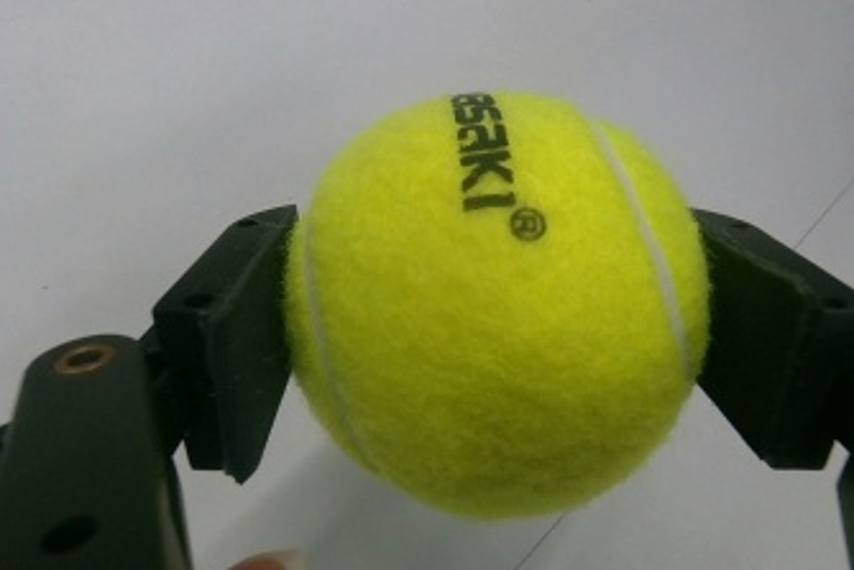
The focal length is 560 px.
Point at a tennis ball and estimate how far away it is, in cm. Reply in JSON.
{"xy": [497, 313], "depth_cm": 7.3}
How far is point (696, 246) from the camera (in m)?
0.086
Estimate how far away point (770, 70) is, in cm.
25.5
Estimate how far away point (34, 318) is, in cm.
16.4
